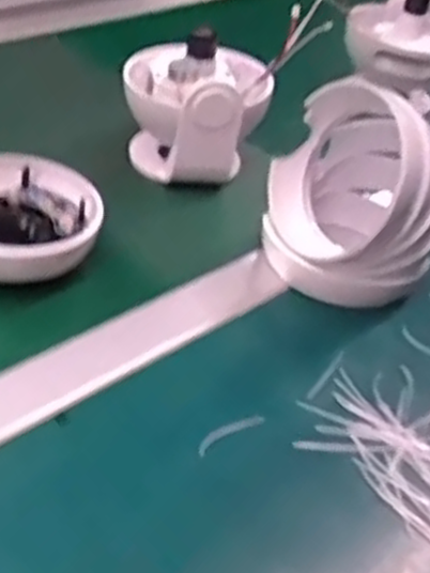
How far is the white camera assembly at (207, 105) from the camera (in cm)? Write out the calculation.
Opposite edges: (200, 26), (199, 183)
Physical span ≈ 12.7 cm
Span in pixels = √((200 − 199)² + (183 − 26)²) = 157 px
Focal length ≈ 860 px
Depth = focal length × physical span ÷ span in pixels = 860 × 12.7 ÷ 157 = 69.6 cm
